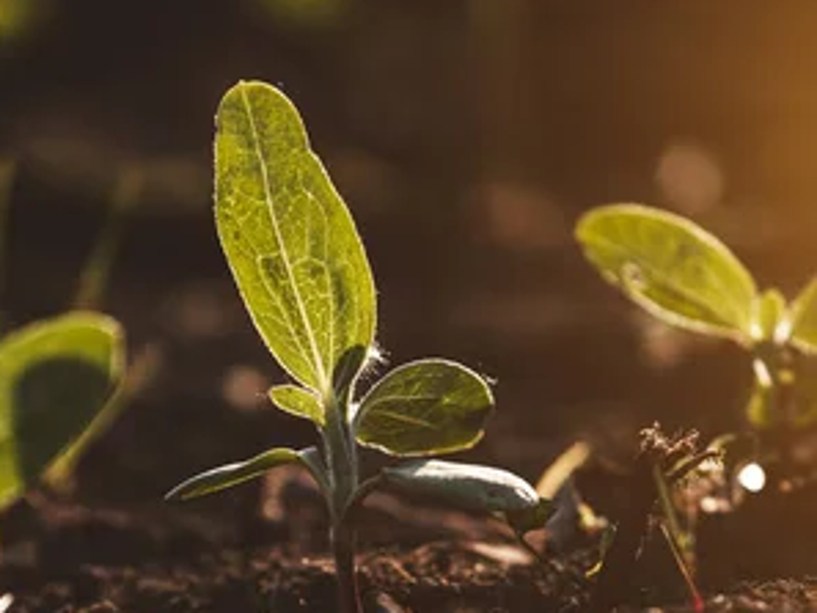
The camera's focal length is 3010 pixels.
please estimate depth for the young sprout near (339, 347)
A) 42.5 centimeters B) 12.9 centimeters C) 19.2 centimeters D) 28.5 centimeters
A
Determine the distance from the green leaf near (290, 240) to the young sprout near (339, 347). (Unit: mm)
17 millimeters.
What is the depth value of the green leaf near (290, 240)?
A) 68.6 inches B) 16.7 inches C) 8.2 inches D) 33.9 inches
B
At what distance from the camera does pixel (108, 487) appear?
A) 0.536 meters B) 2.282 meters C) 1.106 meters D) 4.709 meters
A
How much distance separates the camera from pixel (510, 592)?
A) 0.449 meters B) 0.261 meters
A
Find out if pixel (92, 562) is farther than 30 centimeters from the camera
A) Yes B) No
A
